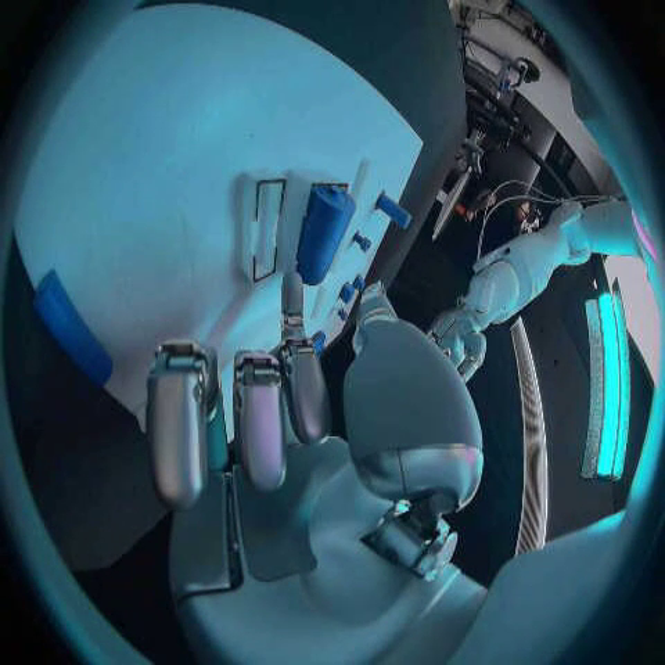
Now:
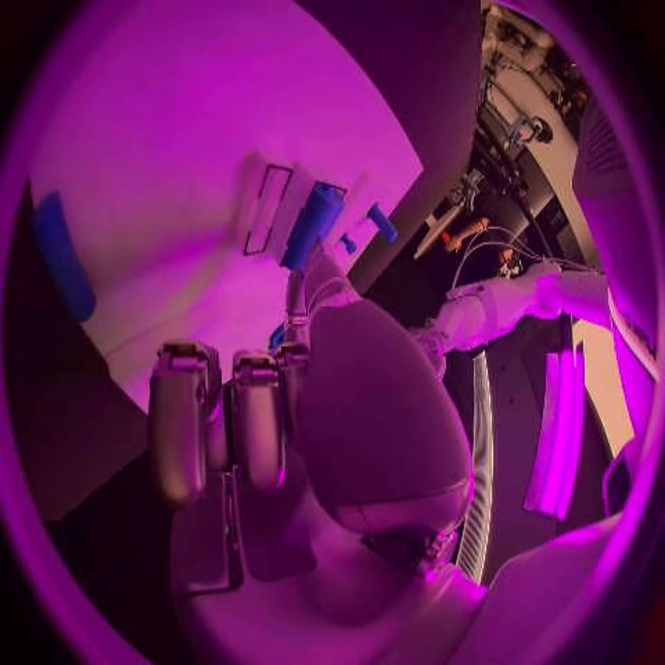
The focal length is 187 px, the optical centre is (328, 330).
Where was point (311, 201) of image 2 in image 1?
[312, 207]
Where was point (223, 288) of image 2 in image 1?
[241, 320]
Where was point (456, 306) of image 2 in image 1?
[485, 277]
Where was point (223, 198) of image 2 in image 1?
[220, 229]
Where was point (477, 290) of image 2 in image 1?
[503, 254]
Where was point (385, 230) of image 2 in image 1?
[398, 217]
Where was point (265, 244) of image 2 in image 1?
[274, 264]
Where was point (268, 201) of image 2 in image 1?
[266, 219]
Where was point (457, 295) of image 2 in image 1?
[484, 265]
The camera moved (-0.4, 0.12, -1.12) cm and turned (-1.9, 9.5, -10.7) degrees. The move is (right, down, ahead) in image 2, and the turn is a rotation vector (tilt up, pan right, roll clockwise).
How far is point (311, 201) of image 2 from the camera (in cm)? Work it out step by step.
Match in image 1: (312, 207)
Lens distortion: too large to triangulate
Depth by eye: about 11.6 cm
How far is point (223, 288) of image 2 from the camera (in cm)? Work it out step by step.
Match in image 1: (241, 320)
Lens distortion: too large to triangulate
Depth by eye: about 14.9 cm
